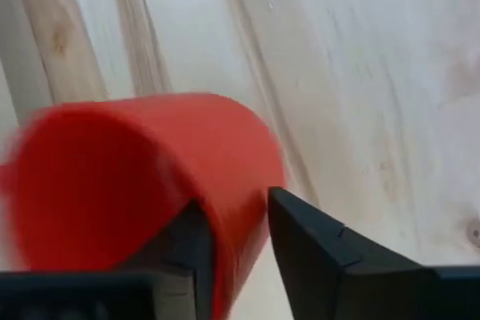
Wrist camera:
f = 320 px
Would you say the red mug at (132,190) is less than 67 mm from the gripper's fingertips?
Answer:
yes
